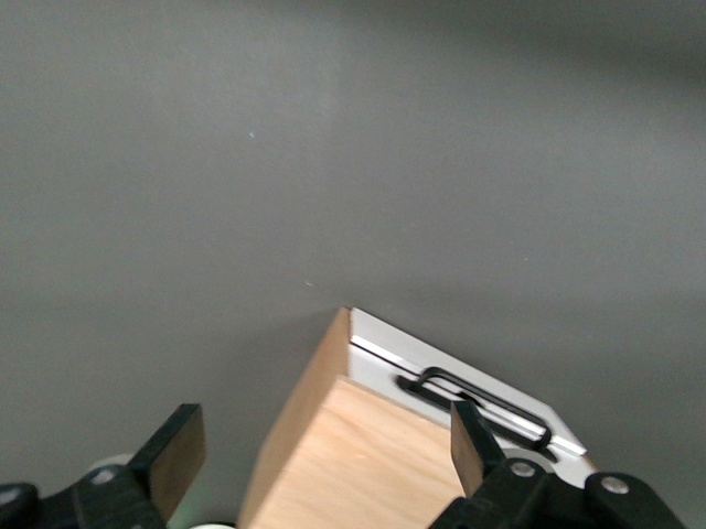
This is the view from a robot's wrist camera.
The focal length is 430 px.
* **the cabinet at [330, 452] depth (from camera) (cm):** 39.6
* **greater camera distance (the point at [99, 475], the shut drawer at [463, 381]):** shut drawer at [463, 381]
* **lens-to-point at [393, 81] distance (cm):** 51.6
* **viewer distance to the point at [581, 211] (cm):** 55.9
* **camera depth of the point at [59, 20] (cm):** 49.1
